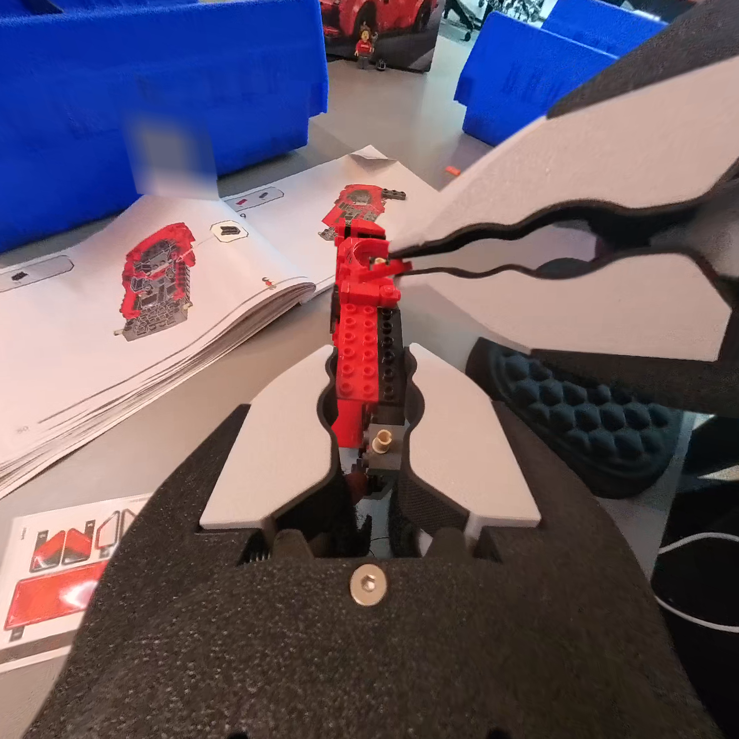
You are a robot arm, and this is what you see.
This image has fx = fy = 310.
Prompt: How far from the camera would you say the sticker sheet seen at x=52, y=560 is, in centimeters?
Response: around 12.9 cm

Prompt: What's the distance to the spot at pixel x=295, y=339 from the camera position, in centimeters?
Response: around 20.1 cm

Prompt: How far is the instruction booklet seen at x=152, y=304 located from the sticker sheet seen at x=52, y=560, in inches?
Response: around 5.3 in

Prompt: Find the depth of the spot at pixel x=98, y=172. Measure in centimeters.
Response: around 20.7 cm

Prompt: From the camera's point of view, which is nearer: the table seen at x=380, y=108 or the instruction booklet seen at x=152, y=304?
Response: the instruction booklet

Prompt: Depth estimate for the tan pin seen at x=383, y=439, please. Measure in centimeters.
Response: around 10.6 cm

